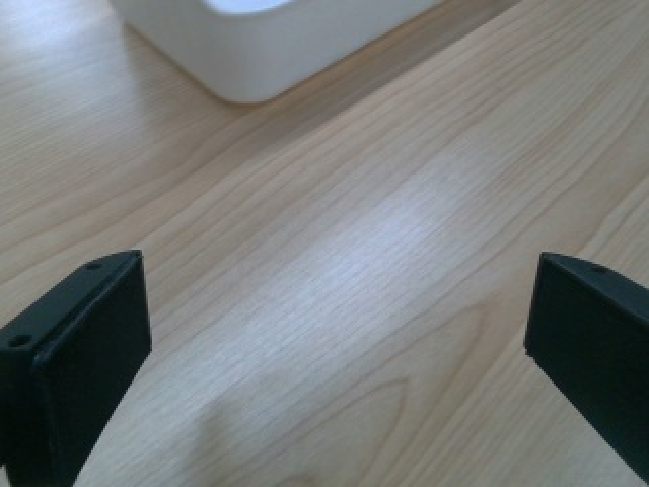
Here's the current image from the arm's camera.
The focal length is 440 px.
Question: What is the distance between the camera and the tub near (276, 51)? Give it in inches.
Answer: 6.9

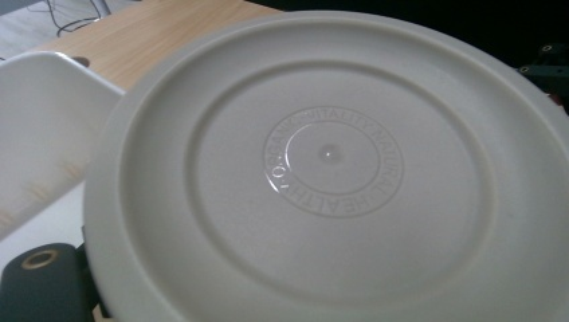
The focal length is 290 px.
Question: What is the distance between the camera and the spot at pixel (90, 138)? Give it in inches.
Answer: 8.8

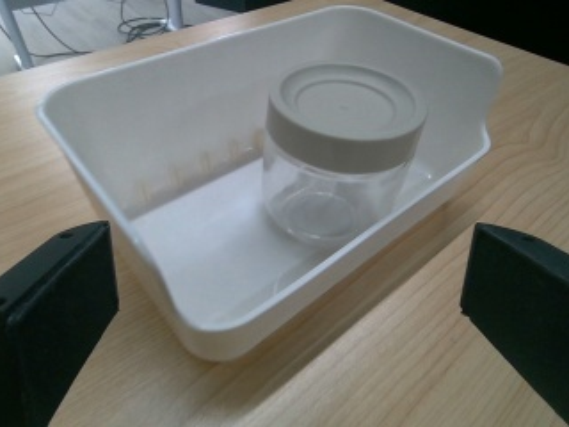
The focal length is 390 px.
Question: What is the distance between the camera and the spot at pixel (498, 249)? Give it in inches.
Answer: 3.4

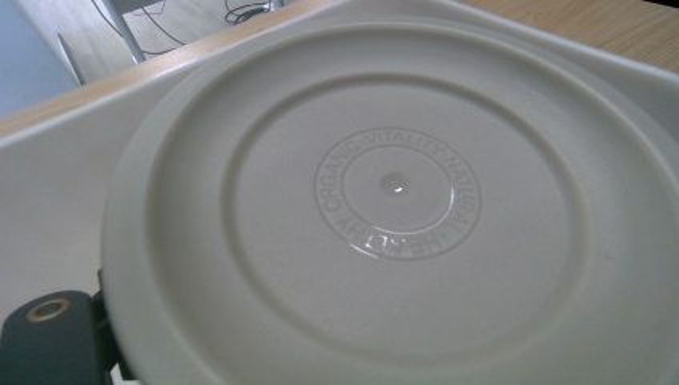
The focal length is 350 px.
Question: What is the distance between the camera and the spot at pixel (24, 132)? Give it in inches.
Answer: 11.0

